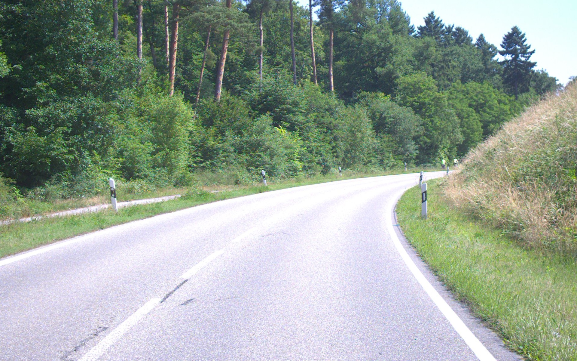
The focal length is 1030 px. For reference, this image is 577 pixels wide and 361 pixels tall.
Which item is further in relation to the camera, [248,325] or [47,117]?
[47,117]

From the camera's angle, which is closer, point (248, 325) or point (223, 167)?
point (248, 325)

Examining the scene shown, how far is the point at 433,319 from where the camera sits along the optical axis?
32.4 feet

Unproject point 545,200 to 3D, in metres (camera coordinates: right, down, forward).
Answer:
(4.90, 0.44, 19.46)

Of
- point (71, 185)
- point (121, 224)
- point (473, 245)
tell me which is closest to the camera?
point (473, 245)

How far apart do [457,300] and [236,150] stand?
6539 centimetres

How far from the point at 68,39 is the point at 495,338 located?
35.8 m

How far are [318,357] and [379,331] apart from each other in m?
1.42

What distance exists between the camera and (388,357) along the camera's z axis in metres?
7.96

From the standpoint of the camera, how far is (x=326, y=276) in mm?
13431

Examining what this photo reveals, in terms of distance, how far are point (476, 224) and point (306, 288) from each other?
11138 mm

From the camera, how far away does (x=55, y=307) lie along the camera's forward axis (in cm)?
1025

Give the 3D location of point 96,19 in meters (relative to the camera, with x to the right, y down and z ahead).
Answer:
(-7.69, -6.28, 41.53)

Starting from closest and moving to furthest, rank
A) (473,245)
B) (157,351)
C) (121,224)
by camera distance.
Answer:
(157,351), (473,245), (121,224)

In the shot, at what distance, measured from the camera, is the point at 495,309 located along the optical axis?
9.78 m

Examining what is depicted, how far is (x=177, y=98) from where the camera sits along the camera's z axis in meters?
61.4

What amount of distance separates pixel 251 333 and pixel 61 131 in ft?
106

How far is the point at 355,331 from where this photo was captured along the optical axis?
912cm

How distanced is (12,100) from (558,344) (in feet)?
124

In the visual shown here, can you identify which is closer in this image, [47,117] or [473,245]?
[473,245]

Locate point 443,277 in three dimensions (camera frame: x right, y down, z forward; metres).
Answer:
(2.06, 1.31, 13.57)

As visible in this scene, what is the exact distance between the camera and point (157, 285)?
12.3m

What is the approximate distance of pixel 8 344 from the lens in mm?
8270
